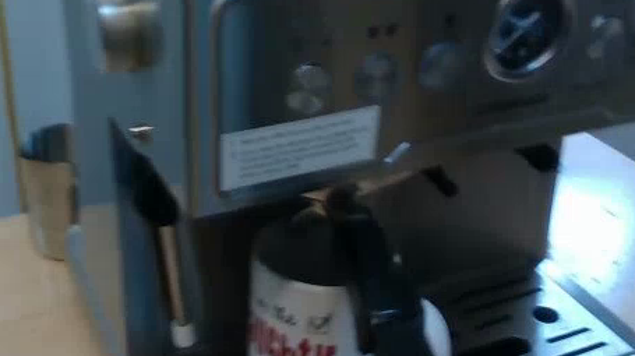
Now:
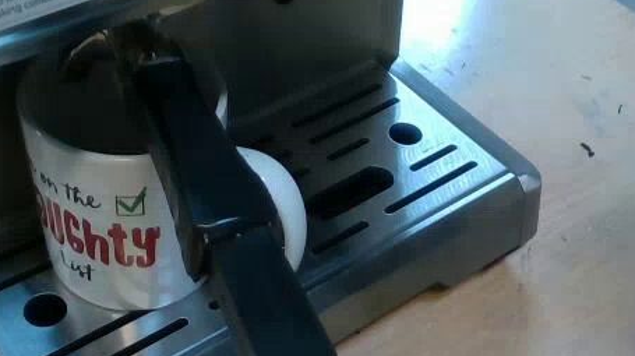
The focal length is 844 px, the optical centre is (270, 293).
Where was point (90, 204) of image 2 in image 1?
[289, 321]
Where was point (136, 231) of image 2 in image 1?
[319, 346]
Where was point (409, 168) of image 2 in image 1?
[546, 340]
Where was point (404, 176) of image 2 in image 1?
[540, 346]
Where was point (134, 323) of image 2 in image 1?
out of view
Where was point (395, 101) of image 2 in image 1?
[539, 290]
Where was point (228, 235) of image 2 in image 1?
[391, 324]
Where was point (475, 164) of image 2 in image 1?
[605, 343]
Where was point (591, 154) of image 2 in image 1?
out of view
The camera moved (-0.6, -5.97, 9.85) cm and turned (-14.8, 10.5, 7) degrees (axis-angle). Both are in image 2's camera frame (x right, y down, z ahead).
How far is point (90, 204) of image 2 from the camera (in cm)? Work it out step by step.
Same point in image 1: (289, 321)
Lens distortion: small
With the camera's turn undone = (289, 321) rotated by (14.8, -10.5, -7) degrees = (121, 106)
Parallax in y = 106 - 204 = -98 px
Pixels from centre = 106 - 293 = -187 px
Depth = (focal length × move down - pixels from centre × move ahead) / parallax = (844 × (-5.97) - (-187) × 9.85) / (-98) = (-5038.68 - (-1841.95)) / (-98) = -3196.73 / (-98) = 32.6 cm
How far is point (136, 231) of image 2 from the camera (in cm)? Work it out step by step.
Same point in image 1: (319, 346)
Lens distortion: small
With the camera's turn undone = (319, 346) rotated by (14.8, -10.5, -7) degrees = (155, 128)
Parallax in y = 128 - 231 = -103 px
Pixels from centre = 128 - 293 = -165 px
Depth = (focal length × move down - pixels from centre × move ahead) / parallax = (844 × (-5.97) - (-165) × 9.85) / (-103) = (-5038.68 - (-1625.25)) / (-103) = -3413.43 / (-103) = 33.1 cm
